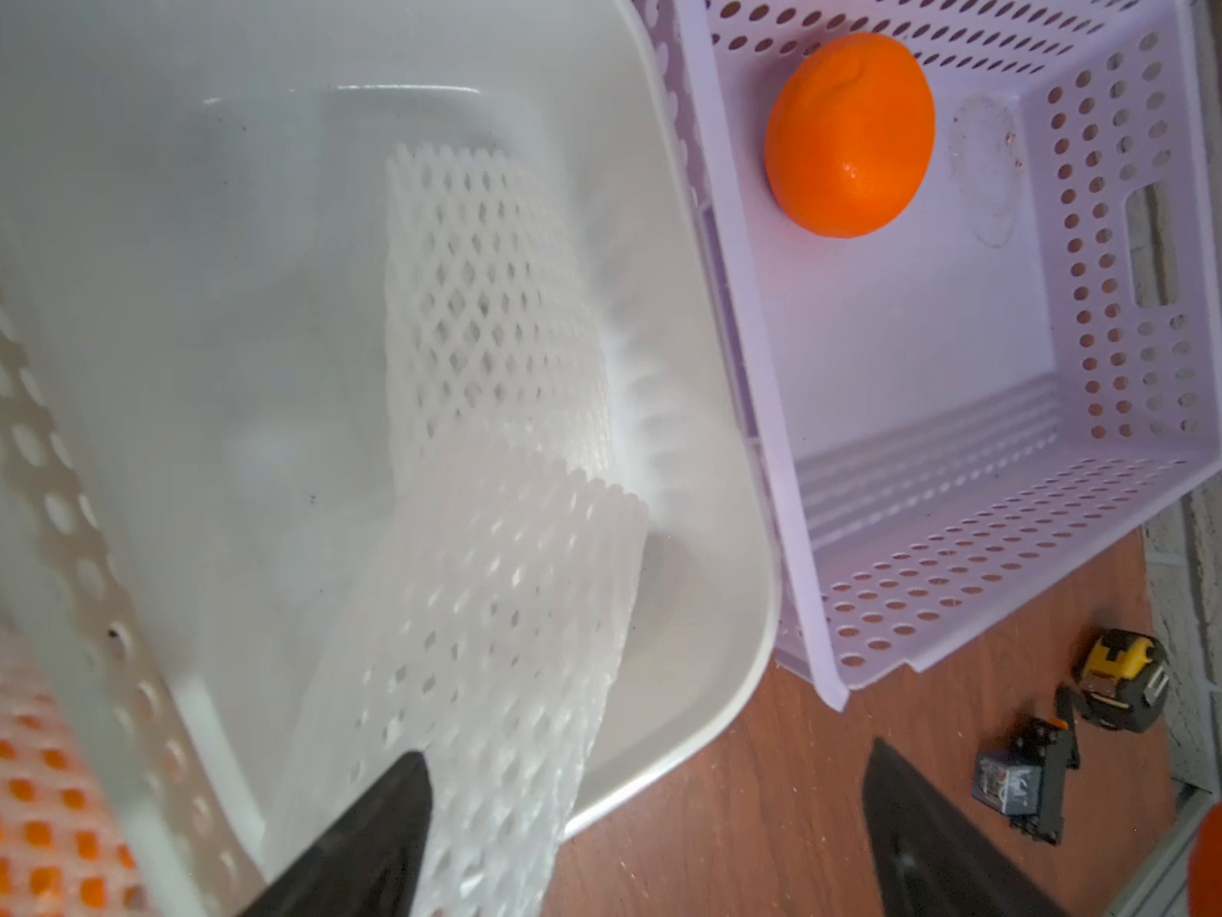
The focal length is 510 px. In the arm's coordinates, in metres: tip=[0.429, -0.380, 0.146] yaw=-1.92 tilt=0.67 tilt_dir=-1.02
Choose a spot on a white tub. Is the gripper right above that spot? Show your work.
White tub: at (168, 277)
Where the gripper would land: (516, 620)
Offset right in the image ≈ -0.107 m
Offset up in the image ≈ 0.110 m
Image right, in the arm's axes = (cos(yaw), sin(yaw)) = (cos(-1.92), sin(-1.92)) = (-0.342, -0.940)
Image up, in the arm's axes = (-sin(yaw), cos(yaw)) = (0.940, -0.342)
Move = offset right × image right + offset up × image up = -0.107 × (-0.342, -0.940) + 0.110 × (0.940, -0.342) = (0.140, 0.063) m
Goal = tip + move = (0.429, -0.380) + (0.140, 0.063) = (0.569, -0.317) m
Distance to move = √(0.140² + 0.063²) = 0.154 m
Lined up (within 0.02 m)? 0.154 ≥ 0.02, so no
